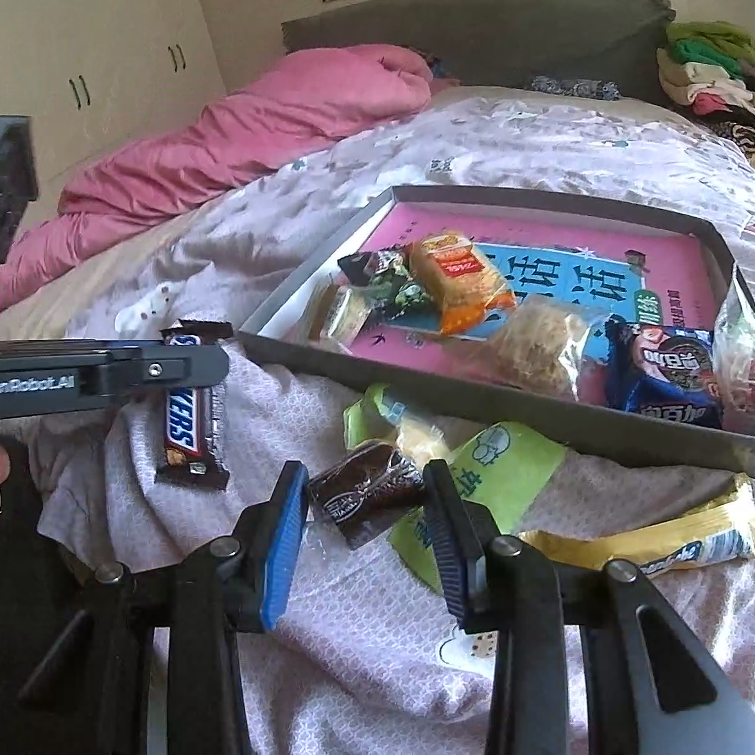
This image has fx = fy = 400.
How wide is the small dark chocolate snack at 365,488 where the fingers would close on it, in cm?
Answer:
3.0
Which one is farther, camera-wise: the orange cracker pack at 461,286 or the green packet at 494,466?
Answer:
orange cracker pack
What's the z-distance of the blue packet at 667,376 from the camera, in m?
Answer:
0.137
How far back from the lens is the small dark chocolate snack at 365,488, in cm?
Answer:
10.7
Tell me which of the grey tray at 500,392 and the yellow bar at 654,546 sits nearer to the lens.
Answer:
yellow bar
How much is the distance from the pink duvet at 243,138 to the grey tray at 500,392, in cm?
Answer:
71.8
